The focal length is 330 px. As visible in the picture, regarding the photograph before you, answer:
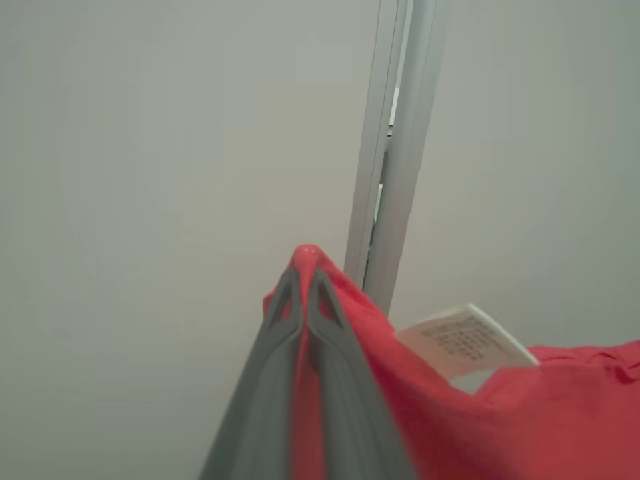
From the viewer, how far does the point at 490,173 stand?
0.43 meters

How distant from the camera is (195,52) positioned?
1.000 feet

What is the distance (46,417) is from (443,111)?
0.62 m

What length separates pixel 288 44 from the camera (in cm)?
32.2

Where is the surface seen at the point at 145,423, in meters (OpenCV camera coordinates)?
(-0.240, 0.252, 0.424)

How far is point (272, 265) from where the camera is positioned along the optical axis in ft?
1.30

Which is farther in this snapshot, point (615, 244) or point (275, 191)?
point (615, 244)

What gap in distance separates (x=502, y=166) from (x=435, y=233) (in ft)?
0.40

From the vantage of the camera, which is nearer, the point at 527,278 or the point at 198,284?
the point at 198,284

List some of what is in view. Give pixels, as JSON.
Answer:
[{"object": "garment", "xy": [582, 413]}]

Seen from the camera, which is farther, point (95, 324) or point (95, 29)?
point (95, 324)

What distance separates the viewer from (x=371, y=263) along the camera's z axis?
439mm

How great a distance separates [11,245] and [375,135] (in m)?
0.40

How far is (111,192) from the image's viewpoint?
0.32 meters

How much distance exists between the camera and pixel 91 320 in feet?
1.18

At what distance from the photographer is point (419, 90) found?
37.4cm

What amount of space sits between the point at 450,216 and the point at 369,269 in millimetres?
129

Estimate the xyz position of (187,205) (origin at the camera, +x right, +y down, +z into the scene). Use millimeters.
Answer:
(-143, -38, 348)
